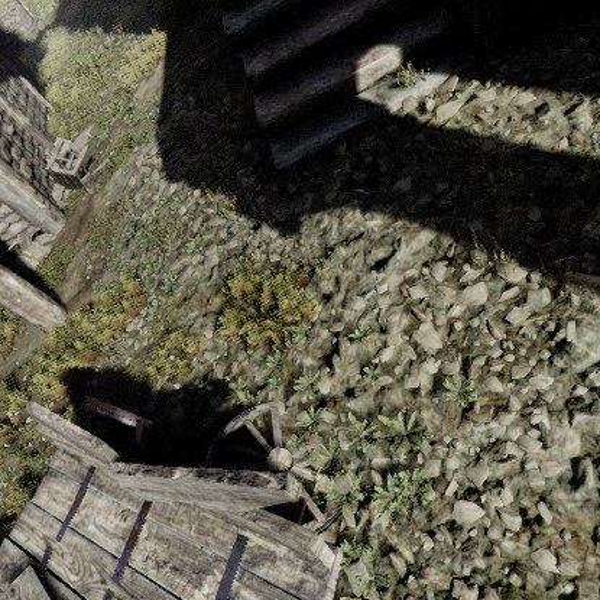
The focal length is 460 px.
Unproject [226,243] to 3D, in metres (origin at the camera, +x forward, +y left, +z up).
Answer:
(5.47, 0.89, 0.67)

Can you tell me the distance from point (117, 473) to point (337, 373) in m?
1.90

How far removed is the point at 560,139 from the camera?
4024mm

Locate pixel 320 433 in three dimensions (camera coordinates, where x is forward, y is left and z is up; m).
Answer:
(3.82, -0.16, -1.09)

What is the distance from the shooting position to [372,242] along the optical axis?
446cm

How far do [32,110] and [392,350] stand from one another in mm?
9969

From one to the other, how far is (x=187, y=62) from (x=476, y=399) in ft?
25.2

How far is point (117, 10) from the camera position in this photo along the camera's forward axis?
1130 centimetres

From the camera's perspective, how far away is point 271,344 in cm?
446

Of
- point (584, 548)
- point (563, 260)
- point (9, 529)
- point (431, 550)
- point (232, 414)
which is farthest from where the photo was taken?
point (9, 529)

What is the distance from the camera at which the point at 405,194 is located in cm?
454

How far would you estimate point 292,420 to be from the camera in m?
3.99

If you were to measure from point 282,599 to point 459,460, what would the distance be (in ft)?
4.90

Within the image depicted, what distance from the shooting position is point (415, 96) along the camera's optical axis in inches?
199

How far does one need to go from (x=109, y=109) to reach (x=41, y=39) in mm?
8371

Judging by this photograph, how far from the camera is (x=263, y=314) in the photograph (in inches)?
184

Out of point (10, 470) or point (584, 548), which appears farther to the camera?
point (10, 470)

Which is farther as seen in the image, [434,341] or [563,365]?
[434,341]

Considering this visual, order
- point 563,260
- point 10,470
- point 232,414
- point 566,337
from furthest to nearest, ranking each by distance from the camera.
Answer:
point 10,470 → point 232,414 → point 563,260 → point 566,337

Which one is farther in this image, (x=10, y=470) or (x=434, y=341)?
(x=10, y=470)

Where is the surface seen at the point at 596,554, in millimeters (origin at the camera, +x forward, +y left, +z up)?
(2719, -1679, -1449)

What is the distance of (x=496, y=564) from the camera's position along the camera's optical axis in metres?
2.90

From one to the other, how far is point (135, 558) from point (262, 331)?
2.12 m
